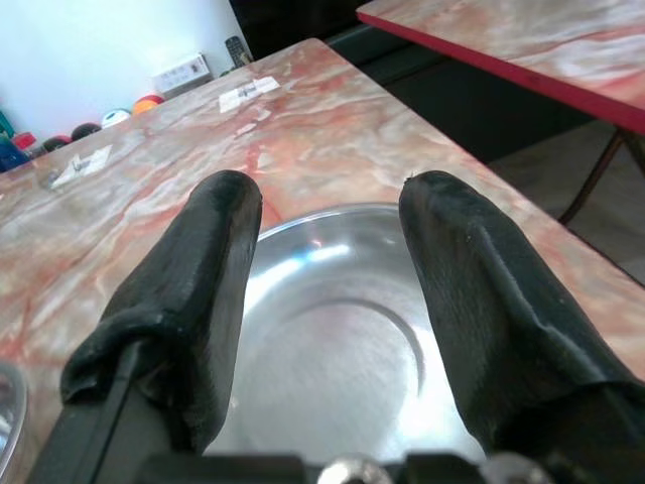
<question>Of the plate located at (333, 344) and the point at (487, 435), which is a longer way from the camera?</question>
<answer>The plate located at (333, 344)</answer>
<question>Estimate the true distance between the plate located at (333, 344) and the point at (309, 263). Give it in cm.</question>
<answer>5.6 cm</answer>
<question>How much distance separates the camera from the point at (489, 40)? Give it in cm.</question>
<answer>44.4 cm</answer>
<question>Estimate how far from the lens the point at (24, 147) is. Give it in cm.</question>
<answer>106.3 cm</answer>
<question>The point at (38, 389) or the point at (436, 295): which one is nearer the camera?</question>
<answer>The point at (436, 295)</answer>
